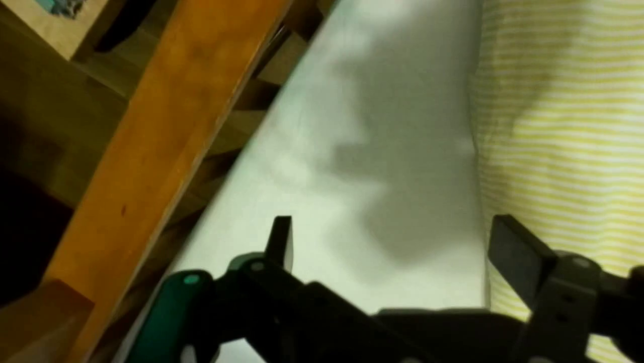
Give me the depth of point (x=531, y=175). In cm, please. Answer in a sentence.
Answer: In camera coordinates, point (x=531, y=175) has a depth of 30.1 centimetres.
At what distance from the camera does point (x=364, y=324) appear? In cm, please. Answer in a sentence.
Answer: The range from the camera to point (x=364, y=324) is 8.3 centimetres.
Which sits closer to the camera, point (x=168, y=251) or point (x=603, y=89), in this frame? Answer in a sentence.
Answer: Of point (x=168, y=251) and point (x=603, y=89), the camera is closer to point (x=603, y=89).
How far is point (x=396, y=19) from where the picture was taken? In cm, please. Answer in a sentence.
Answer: The distance from the camera to point (x=396, y=19) is 32.9 centimetres.
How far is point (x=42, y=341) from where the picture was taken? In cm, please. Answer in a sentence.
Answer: The distance between the lens and point (x=42, y=341) is 26.4 centimetres.
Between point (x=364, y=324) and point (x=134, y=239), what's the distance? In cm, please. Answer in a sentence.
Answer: The distance of point (x=364, y=324) from point (x=134, y=239) is about 26.2 centimetres.
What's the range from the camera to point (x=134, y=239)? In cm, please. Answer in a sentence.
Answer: The distance from the camera to point (x=134, y=239) is 29.1 centimetres.
